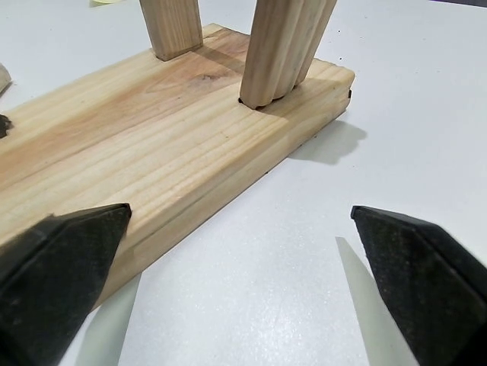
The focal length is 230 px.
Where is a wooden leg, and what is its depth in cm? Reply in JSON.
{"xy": [173, 22], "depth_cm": 15.8}
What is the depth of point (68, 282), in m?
0.064
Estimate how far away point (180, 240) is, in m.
0.110
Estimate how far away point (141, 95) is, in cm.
14.5
